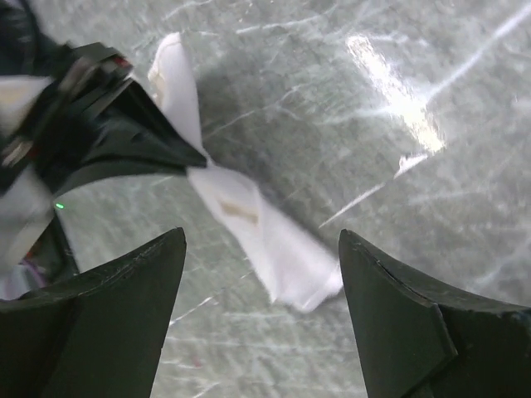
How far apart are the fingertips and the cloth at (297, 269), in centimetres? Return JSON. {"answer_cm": 11.8}
